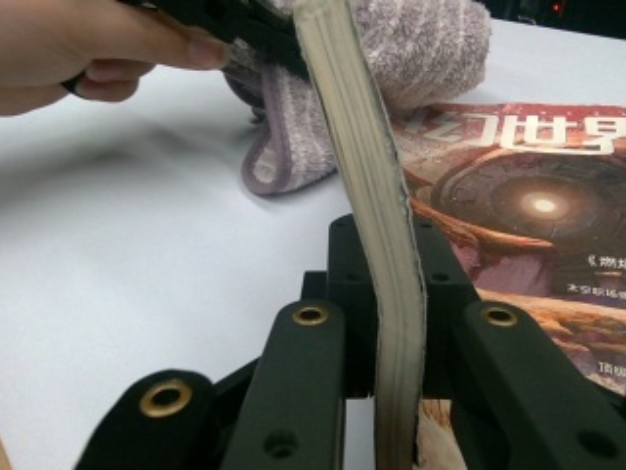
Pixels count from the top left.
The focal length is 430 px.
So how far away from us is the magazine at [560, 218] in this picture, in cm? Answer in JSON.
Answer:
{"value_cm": 17.9}
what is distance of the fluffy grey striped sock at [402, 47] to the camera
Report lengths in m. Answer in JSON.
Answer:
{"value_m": 0.219}
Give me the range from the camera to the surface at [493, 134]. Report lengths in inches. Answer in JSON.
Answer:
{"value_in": 9.5}
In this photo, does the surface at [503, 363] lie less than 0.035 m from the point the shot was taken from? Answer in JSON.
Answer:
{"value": false}
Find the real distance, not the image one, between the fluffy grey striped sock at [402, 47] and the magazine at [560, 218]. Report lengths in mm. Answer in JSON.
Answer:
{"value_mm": 117}
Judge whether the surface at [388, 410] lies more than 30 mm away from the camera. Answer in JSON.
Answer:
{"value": true}
